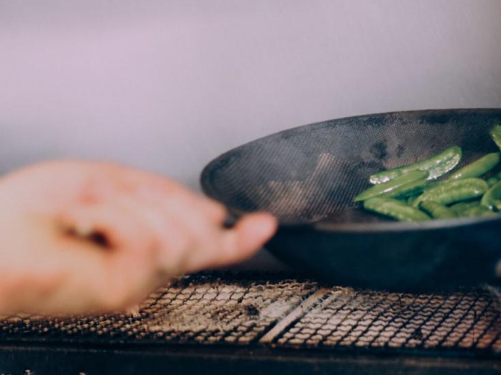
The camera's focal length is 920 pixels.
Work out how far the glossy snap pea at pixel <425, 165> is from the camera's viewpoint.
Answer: 694 millimeters
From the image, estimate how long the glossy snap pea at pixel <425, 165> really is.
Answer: 70 millimeters
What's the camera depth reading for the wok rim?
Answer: 530 millimeters
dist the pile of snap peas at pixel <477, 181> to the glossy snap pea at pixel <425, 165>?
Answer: 51 millimeters
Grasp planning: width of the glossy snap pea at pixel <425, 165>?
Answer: 14 millimeters
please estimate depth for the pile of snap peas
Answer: 658 millimeters
